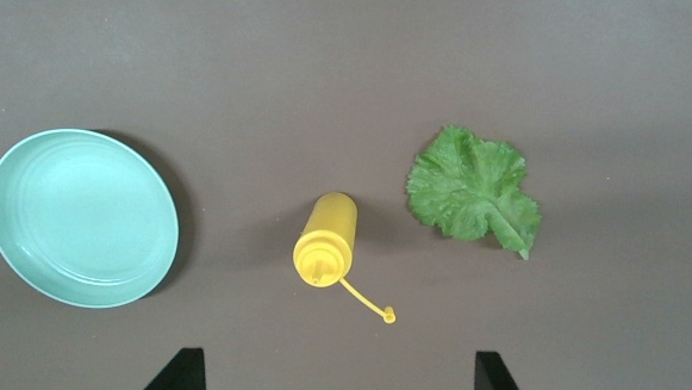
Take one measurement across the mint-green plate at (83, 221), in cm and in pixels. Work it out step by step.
Actual size ≈ 19.3 cm
Edges: (84, 130), (84, 305)
Size in pixels = 305 - 130 = 175 px
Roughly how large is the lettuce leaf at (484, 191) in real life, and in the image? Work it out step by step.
Actual size ≈ 14.3 cm
Edges: (413, 168), (538, 209)
Size in pixels = sqrt((538 - 413)^2 + (209 - 168)^2) = 132 px
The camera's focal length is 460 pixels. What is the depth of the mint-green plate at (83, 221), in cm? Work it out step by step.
Depth = focal length * actual size / size in pixels = 460 * 19.3 / 175 = 50.7 cm
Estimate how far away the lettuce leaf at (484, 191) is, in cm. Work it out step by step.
Depth = focal length * actual size / size in pixels = 460 * 14.3 / 132 = 49.8 cm
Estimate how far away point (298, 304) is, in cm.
53.2
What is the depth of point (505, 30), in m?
0.46
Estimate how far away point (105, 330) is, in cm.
54.0
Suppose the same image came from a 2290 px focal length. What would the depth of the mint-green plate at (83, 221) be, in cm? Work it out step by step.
Depth = focal length * actual size / size in pixels = 2290 * 19.3 / 175 = 252.6 cm
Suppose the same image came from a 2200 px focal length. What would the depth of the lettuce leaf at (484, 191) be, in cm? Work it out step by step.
Depth = focal length * actual size / size in pixels = 2200 * 14.3 / 132 = 238.3 cm
